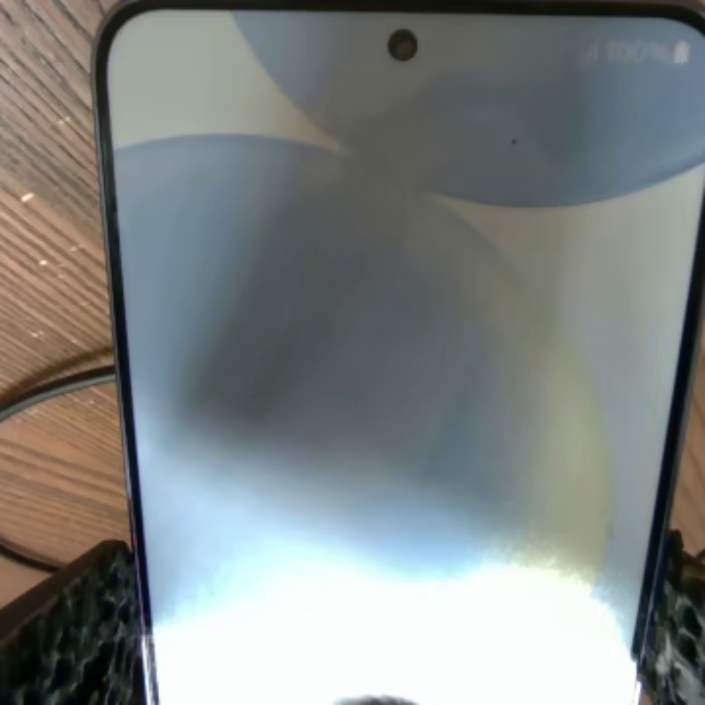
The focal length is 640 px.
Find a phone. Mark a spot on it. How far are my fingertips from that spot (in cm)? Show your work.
Where the fingertips would meet: at (397, 579), depth: about 9.5 cm
Phone: at (412, 177), depth: about 6.8 cm
Ahead = object depth - fingertip depth = 6.8 - 9.5 = -2.7 cm
Right of the fingertips: about 0.2 cm
Down from the fingertips: about -5.2 cm
Distance = sqrt(ahead^2 + right^2 + down^2) = sqrt((-2.7)^2 + 0.2^2 + (-5.2)^2) = 5.9 cm
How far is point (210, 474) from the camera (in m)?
0.082
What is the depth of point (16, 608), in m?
0.071
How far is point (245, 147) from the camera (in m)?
0.067
